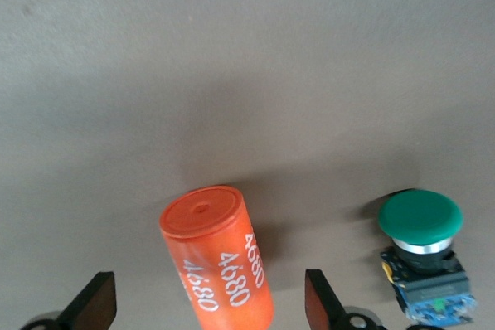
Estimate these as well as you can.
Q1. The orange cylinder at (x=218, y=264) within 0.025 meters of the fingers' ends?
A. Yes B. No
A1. A

